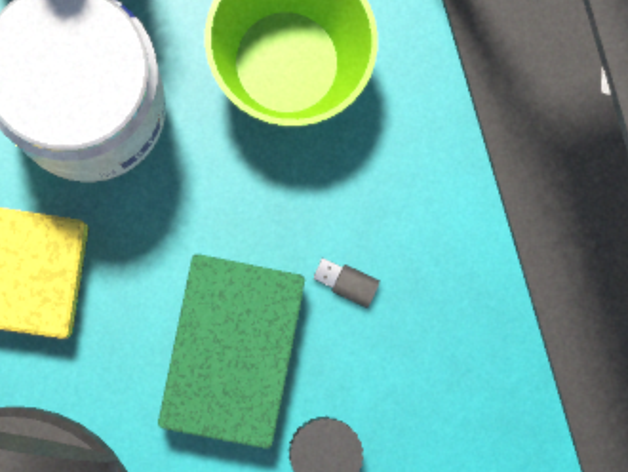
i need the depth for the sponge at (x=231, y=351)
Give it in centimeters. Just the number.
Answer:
91.1
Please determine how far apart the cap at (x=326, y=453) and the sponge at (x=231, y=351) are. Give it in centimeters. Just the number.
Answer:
7.3
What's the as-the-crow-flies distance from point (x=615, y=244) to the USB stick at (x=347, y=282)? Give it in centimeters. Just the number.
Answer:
14.7
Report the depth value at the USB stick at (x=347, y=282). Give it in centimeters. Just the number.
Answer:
94.2
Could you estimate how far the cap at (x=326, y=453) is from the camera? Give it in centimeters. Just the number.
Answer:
92.1
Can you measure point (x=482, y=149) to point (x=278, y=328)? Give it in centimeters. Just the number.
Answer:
15.1
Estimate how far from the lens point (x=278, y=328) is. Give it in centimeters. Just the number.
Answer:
91.3
